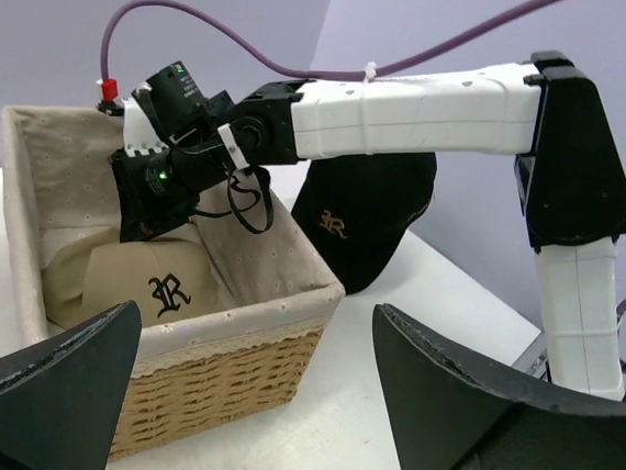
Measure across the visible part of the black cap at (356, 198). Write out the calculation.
True size ≈ 15.8 cm
Opposite edges: (310, 166), (403, 232)
Size in the image = √((403 - 310)² + (232 - 166)²) = 114 px
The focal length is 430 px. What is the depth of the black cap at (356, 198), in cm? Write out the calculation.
Distance from the camera = focal length × true size / size in the image = 430 × 15.8 / 114 = 59.6 cm
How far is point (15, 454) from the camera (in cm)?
7.8
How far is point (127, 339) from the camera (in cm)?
13.7
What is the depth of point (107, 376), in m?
0.121
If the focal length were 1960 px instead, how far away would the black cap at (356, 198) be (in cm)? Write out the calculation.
Distance from the camera = focal length × true size / size in the image = 1960 × 15.8 / 114 = 271.6 cm
